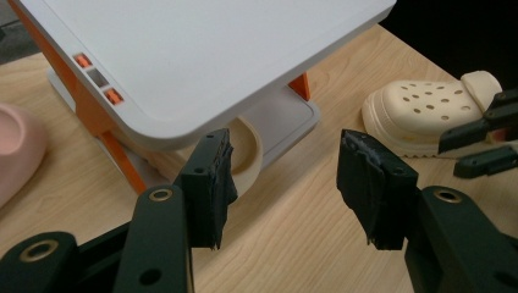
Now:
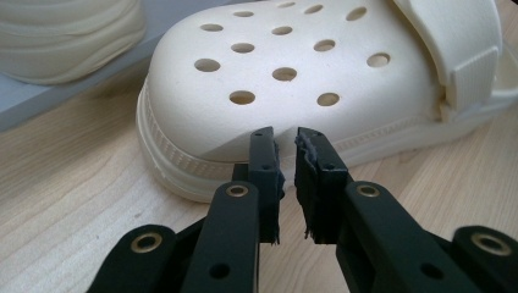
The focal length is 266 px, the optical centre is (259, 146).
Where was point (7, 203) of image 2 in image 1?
[200, 271]
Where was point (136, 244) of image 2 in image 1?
on the gripper
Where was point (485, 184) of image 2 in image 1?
hidden
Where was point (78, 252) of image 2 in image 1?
out of view
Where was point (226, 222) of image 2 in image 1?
on the gripper
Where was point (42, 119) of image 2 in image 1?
hidden
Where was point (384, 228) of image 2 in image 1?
on the gripper
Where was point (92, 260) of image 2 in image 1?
out of view
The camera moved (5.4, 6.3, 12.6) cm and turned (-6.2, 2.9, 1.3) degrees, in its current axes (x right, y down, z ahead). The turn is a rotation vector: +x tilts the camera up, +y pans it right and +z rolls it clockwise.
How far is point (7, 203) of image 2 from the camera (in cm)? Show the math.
Match in image 1: (200, 271)
Lens distortion: small
Without the rotation = (200, 271) rotated by (6.2, -2.9, -1.3) degrees = (191, 240)
Parallax in x = 191 - 7 = 184 px
Pixels from centre = 191 - 259 = -68 px
Depth = (focal length · move right - pixels from centre · move ahead) / parallax = (266 · 5.4 - (-68) · 12.6) / 184 = (1436.4 - (-856.8)) / 184 = 2293.2 / 184 = 12.5 cm
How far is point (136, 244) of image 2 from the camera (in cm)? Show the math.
Match in image 1: it moves with the camera, so can't triangulate
Depth by eye ≈ 5.6 cm
